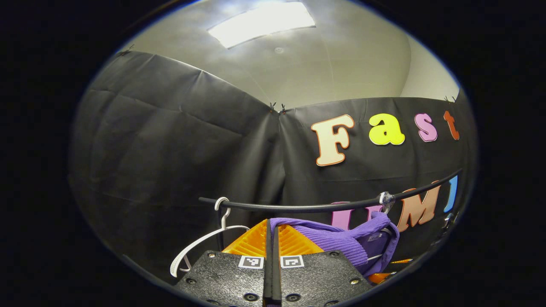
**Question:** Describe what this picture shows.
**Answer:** A gripper with orange fingers is in front of a dark rail holding a white hanger and a purple piece of fabric, with colourful letters on a black backdrop behind.

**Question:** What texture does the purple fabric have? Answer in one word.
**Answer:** Ribbed

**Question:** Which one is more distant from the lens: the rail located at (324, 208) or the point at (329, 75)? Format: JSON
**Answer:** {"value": "point at (329, 75)"}

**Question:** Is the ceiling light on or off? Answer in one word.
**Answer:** On

